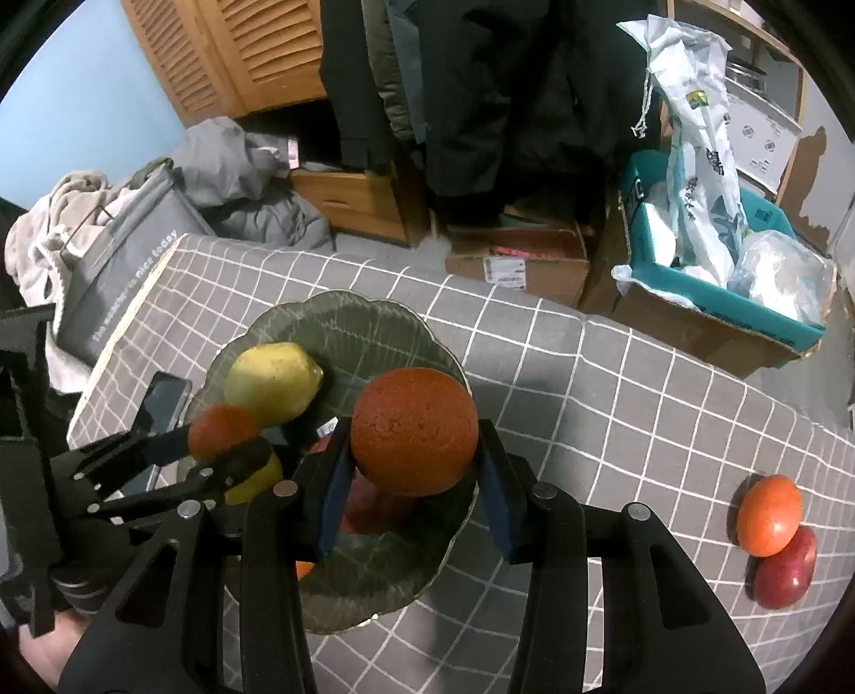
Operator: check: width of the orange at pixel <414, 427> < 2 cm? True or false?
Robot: False
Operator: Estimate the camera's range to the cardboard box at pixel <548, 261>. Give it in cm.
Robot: That's 53.6 cm.
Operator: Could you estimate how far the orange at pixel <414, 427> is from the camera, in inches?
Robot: Its depth is about 3.7 in.
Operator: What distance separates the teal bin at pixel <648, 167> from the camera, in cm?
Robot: Around 35.1 cm.
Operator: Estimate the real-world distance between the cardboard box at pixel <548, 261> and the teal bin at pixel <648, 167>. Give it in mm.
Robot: Estimated: 252 mm.
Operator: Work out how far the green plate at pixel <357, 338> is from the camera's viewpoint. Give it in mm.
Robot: The green plate at pixel <357, 338> sits about 275 mm away.
